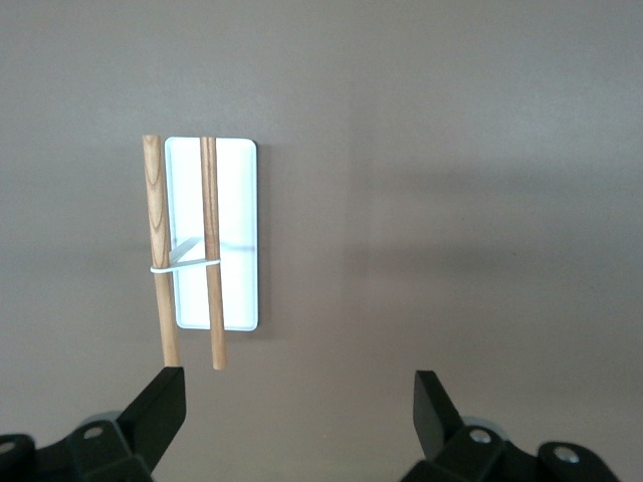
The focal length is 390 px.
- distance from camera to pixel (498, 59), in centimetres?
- 42.9 cm
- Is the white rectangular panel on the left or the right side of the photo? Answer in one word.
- Left
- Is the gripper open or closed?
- It is open.
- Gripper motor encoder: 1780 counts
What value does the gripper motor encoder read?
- The gripper motor encoder reads 1780 counts.
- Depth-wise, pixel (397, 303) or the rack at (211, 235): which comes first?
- The rack at (211, 235)
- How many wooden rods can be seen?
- There are two wooden rods.
